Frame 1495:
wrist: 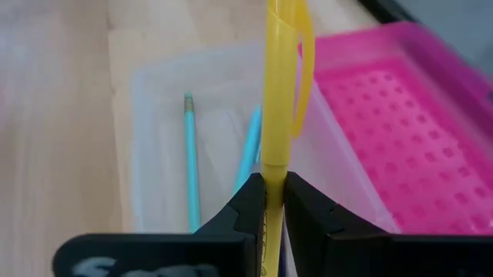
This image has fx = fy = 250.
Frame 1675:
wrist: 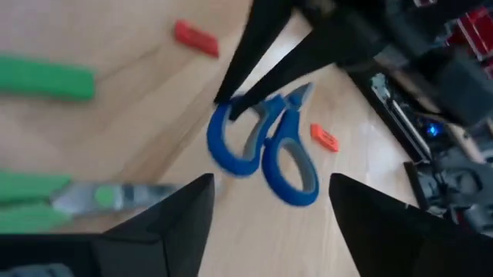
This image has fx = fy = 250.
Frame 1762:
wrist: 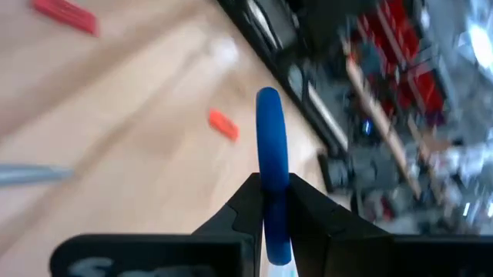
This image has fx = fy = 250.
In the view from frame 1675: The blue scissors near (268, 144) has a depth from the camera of 14.4 centimetres.
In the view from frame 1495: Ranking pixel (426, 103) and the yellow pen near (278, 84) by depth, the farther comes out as pixel (426, 103).
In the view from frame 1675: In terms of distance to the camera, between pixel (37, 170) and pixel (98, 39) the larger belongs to pixel (98, 39).
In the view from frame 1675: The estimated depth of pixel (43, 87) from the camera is 13.5 centimetres.
